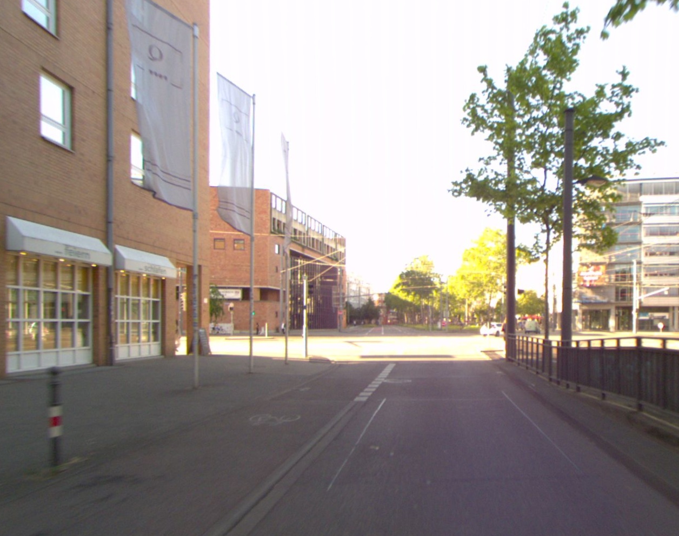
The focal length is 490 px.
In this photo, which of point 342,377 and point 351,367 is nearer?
point 342,377

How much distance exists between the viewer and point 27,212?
549 inches

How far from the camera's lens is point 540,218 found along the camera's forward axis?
1436cm

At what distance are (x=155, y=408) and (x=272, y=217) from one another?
65.5m

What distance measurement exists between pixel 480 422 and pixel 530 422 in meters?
0.83

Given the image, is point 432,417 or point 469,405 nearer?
point 432,417

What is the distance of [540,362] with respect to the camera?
11.4 metres

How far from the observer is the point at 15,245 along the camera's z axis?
1315cm

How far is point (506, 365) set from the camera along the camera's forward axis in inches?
620

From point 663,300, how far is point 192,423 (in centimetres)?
8153

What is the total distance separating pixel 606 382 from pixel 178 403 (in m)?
8.04

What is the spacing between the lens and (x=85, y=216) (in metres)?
15.9

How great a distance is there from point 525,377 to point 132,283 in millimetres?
13502

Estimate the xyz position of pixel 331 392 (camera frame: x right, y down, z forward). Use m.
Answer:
(-0.07, 3.02, 11.92)

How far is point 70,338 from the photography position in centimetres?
1536

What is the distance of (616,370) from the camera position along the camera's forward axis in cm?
629

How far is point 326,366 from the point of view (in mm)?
18757

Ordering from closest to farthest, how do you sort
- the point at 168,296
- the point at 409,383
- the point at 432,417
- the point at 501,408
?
the point at 432,417
the point at 501,408
the point at 409,383
the point at 168,296

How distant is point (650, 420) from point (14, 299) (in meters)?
14.2

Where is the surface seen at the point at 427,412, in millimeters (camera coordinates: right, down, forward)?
(1686, 2678, 8747)

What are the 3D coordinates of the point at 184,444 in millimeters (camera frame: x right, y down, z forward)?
(-2009, 2440, 7076)

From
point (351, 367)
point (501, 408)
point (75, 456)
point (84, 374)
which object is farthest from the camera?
point (351, 367)

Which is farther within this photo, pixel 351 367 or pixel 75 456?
pixel 351 367
